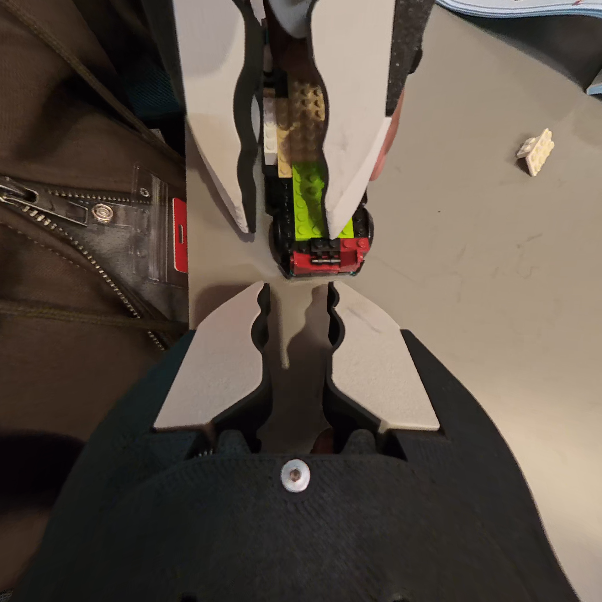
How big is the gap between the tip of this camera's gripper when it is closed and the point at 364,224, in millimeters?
51

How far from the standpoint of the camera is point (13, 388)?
0.104 m

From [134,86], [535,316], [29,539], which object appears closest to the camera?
[29,539]

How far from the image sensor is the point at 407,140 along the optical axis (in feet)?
0.601

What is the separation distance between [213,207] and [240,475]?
15.6cm

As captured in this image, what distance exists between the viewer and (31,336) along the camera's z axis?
106 mm

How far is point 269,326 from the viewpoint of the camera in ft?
0.489

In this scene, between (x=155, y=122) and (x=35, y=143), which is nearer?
(x=35, y=143)

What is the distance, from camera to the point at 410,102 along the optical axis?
19.1 cm

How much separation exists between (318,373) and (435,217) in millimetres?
130

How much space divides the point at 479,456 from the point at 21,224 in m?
0.178

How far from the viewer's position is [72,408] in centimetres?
12.1

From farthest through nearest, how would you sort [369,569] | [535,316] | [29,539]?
[535,316]
[29,539]
[369,569]

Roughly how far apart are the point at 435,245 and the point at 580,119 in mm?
166

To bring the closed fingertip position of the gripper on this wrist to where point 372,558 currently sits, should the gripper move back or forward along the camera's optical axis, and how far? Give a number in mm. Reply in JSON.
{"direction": "back", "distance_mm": 104}

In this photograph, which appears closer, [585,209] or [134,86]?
[585,209]

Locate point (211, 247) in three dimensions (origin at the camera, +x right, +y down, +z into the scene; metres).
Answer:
(-0.056, -0.034, 0.159)

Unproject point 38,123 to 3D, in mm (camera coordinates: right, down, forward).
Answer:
(-123, -83, 118)

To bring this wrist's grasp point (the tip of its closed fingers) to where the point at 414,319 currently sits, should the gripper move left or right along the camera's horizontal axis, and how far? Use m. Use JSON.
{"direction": "right", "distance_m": 0.070}

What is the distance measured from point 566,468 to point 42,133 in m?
0.319

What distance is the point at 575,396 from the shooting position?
0.484ft

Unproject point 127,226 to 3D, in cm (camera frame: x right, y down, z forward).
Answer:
(-9.9, -4.3, 14.5)

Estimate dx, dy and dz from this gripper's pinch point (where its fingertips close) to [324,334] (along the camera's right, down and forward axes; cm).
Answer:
(1.5, 2.8, 0.5)

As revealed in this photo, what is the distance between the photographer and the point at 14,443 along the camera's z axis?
106 millimetres

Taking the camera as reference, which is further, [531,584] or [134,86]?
[134,86]

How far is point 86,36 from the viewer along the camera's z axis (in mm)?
146

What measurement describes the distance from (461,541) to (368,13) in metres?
0.135
